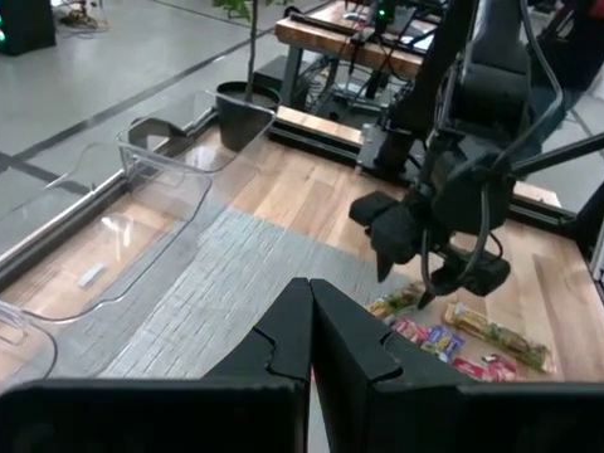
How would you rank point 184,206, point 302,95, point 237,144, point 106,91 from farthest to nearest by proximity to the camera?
point 106,91 → point 302,95 → point 237,144 → point 184,206

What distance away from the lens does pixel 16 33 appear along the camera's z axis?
2841mm

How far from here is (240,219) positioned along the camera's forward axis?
1.984 feet

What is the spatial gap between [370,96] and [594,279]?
2514 mm

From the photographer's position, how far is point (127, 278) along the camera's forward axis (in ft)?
1.547

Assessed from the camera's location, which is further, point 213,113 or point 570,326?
point 213,113

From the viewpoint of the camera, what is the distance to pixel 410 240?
16.38 inches

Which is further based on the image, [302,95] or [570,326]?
[302,95]

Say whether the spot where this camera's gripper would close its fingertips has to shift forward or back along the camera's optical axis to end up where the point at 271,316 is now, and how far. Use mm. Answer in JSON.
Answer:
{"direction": "back", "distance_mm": 28}

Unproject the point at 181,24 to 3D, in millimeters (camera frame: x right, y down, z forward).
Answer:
(-1291, -2162, 4284)

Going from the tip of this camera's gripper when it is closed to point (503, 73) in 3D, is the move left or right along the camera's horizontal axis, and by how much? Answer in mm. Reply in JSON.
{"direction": "right", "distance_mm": 181}

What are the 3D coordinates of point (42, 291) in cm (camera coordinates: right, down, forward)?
(-28.8, 7.2, 43.1)

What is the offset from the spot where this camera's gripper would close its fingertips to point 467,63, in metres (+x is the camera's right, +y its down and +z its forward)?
(0.150, -0.172, 0.278)

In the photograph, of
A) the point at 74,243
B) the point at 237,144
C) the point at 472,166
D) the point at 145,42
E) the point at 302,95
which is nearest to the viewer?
the point at 472,166

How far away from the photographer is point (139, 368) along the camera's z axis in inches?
15.31

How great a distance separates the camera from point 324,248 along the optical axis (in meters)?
0.592

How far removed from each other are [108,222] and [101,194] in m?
0.048

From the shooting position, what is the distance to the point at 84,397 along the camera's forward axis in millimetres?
33

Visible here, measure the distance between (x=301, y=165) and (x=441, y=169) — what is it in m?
0.424

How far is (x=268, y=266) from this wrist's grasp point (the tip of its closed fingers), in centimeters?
43.4

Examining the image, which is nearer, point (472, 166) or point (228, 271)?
point (472, 166)

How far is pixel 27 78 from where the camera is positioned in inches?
105.32

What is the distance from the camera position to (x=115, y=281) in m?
0.466

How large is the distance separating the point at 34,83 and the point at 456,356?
3.154 meters

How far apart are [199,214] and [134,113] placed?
2322mm

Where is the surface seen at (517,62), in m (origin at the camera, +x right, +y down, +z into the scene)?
(0.199, -0.152, 0.389)

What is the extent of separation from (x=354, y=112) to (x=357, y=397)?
2.894 metres
